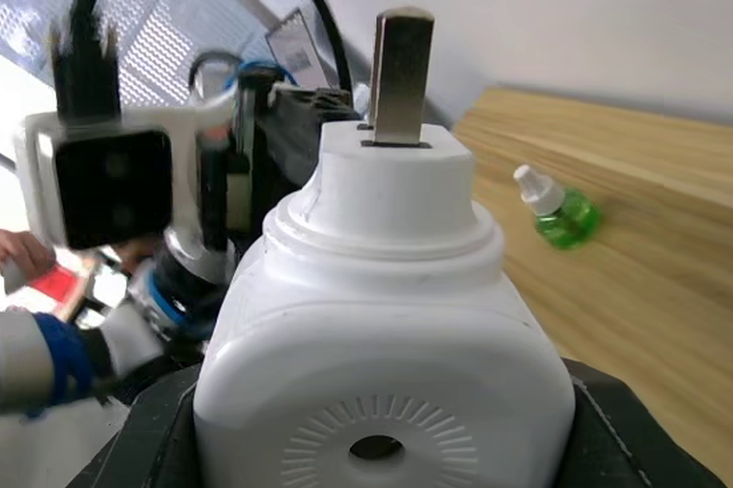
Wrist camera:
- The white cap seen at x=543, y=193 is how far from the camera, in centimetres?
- Around 40.6 centimetres.
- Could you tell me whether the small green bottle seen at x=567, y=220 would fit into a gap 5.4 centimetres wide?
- Yes.
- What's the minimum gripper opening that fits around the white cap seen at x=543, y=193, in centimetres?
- Around 2.6 centimetres.
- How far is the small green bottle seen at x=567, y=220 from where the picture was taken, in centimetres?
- Around 41.2 centimetres.
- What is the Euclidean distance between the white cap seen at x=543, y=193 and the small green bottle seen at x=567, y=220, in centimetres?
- Around 3.0 centimetres.
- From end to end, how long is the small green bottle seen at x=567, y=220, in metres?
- Around 0.080 metres.
